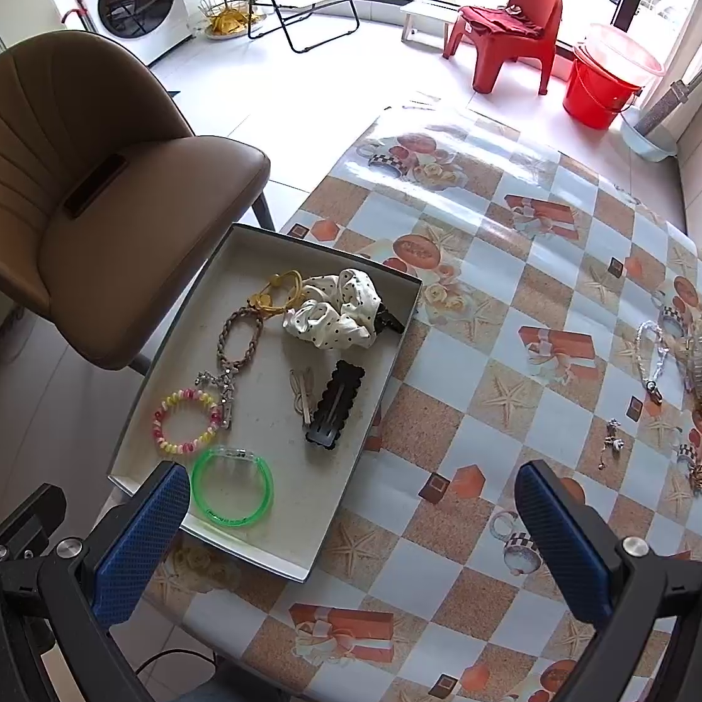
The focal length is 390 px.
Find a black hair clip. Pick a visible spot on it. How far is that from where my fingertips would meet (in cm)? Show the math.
Where the fingertips would meet: pixel (354, 461), depth: about 12.9 cm
Black hair clip: pixel (345, 381), depth: about 35.4 cm
Forward = object depth - fingertip depth = 35.4 - 12.9 = 22.5 cm
Right of the fingertips: about -0.6 cm
Down from the fingertips: about -1.3 cm
Distance = sqrt(forward^2 + right^2 + down^2) = sqrt(22.5^2 + (-0.6)^2 + (-1.3)^2) = 22.5 cm
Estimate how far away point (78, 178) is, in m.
0.641
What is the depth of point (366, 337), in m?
0.328
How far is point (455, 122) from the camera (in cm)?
46.9
